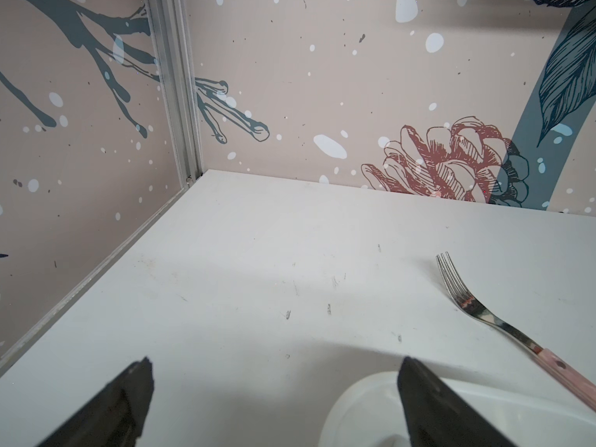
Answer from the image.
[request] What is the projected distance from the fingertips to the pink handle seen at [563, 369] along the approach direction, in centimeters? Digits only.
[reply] 6.7
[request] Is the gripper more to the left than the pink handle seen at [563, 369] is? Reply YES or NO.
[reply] YES
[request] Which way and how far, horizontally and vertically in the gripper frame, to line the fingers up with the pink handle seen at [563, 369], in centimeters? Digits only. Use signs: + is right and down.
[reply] [21.9, 9.4]
